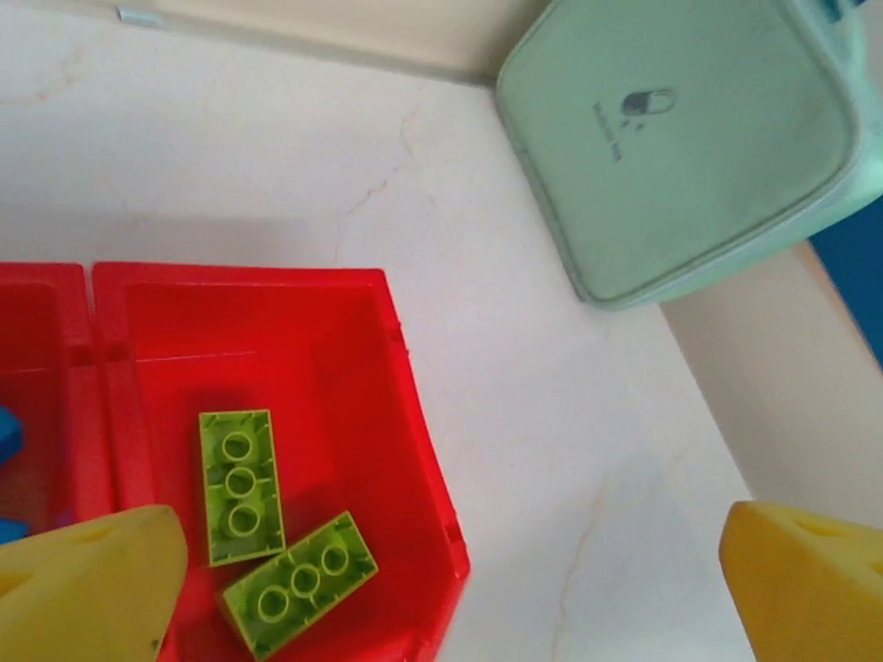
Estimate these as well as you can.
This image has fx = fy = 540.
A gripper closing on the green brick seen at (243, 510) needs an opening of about 3 centimeters.
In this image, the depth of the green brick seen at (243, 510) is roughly 24 centimeters.
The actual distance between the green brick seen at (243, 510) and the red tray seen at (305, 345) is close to 9 centimeters.
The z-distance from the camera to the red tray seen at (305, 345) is 29 centimeters.
